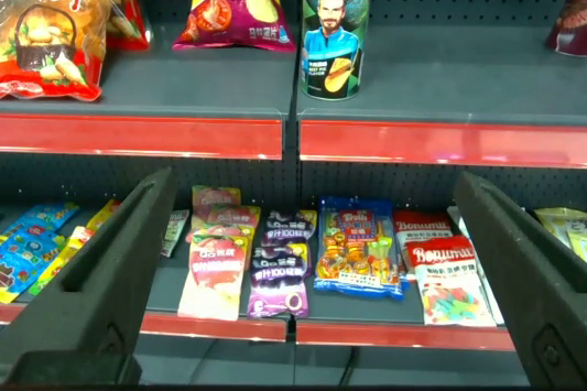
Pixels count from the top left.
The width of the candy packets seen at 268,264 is 99 mm.
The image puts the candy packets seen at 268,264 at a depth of 715 mm.
